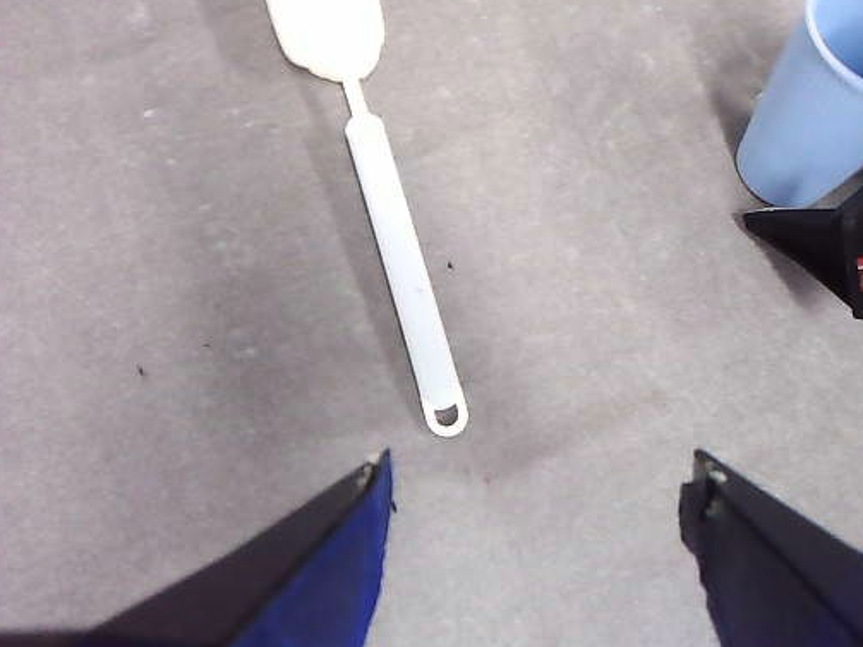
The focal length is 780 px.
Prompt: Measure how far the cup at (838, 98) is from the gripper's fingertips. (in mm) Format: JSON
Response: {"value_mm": 306}

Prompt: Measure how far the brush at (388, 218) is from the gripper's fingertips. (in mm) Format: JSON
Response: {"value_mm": 277}

